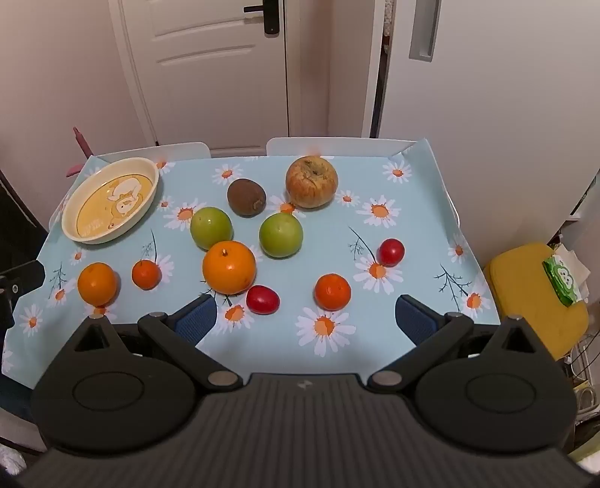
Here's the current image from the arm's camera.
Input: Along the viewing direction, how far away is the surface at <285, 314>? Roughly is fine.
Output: Depth: 30 centimetres.
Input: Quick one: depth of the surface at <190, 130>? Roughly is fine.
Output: It's about 134 centimetres away.
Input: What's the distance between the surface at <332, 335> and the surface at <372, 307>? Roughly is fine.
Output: roughly 6 centimetres
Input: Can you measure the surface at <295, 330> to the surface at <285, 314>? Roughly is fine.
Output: My estimate is 2 centimetres.
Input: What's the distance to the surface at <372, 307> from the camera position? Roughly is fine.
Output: Close to 30 centimetres.
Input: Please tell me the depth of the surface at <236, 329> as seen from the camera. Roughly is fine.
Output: Close to 28 centimetres.
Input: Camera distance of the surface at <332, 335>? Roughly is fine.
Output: Close to 28 centimetres.
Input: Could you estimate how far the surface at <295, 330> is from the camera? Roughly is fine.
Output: 28 centimetres, roughly.
